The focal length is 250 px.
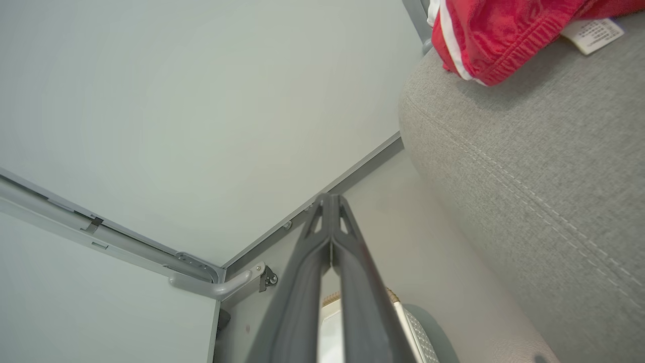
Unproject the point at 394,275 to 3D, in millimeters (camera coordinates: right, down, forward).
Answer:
(162, 212, 548)

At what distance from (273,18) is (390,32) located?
0.262 meters

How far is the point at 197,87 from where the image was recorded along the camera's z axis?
55.4cm

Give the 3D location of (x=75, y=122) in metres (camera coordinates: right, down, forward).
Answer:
(-0.563, -0.132, 0.537)

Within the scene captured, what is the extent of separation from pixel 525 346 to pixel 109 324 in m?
0.817

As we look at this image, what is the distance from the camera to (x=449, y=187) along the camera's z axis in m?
0.270

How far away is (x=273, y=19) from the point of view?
19.95 inches

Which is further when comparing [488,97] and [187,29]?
[187,29]

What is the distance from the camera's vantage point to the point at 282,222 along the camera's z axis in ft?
2.745

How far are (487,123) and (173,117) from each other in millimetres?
627

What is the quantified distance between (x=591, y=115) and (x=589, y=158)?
31 millimetres

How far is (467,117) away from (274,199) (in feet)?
2.051

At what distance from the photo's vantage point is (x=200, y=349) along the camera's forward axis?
2.172 ft

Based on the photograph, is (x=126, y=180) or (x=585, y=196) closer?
(x=585, y=196)

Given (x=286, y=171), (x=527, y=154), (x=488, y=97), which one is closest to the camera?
(x=527, y=154)

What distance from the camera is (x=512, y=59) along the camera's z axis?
0.171m

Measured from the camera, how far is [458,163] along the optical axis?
0.243 m

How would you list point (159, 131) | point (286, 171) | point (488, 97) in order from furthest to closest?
point (286, 171) > point (159, 131) > point (488, 97)

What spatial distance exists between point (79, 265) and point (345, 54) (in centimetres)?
80.1

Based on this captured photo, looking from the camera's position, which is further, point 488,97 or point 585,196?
point 488,97

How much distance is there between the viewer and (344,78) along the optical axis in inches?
23.54

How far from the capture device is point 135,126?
0.573m

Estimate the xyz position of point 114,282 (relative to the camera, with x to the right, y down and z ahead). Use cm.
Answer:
(-52.1, 25.7, 59.6)
